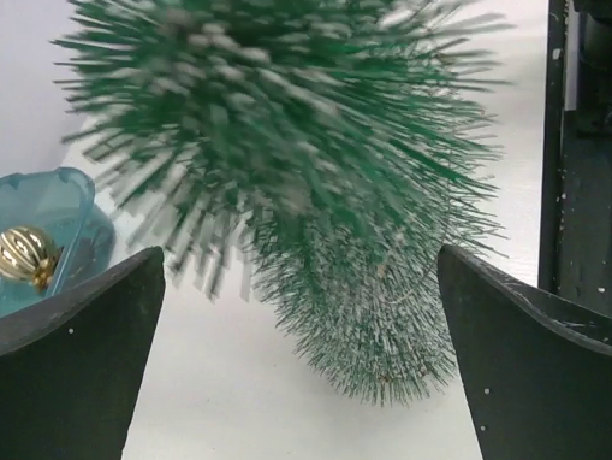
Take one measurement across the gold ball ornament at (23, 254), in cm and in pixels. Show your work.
True size: about 7.1 cm
Endpoints: (14, 281), (34, 228)
Size in pixels = sqrt((34 - 14)^2 + (281 - 228)^2) = 57 px
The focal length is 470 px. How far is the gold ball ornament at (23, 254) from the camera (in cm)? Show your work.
Distance from the camera = focal length * true size / size in pixels = 470 * 7.1 / 57 = 58.5 cm
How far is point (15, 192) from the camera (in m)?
0.655
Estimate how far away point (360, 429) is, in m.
0.397
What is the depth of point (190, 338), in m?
0.504
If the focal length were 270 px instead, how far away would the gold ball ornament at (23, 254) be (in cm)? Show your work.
Distance from the camera = focal length * true size / size in pixels = 270 * 7.1 / 57 = 33.6 cm
